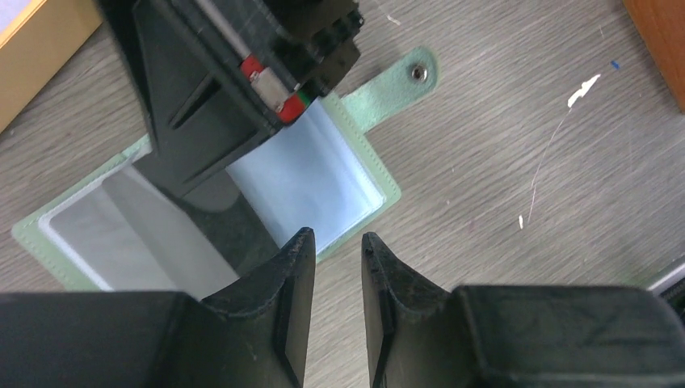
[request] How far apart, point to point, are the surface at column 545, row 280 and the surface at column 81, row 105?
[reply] A string stretched from the surface at column 545, row 280 to the surface at column 81, row 105 would measure 28.5 cm.
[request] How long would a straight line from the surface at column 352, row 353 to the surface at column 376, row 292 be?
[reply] Straight-line distance, the surface at column 352, row 353 to the surface at column 376, row 292: 14.1 cm.
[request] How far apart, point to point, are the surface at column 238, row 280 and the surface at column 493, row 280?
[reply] Straight-line distance, the surface at column 238, row 280 to the surface at column 493, row 280: 18.5 cm.
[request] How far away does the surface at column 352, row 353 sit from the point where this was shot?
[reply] The z-distance from the camera to the surface at column 352, row 353 is 21.0 cm.
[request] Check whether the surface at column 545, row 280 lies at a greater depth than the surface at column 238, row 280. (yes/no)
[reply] yes
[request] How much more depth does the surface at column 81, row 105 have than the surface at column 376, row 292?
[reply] Depth-wise, the surface at column 81, row 105 exceeds the surface at column 376, row 292 by 7.1 cm.
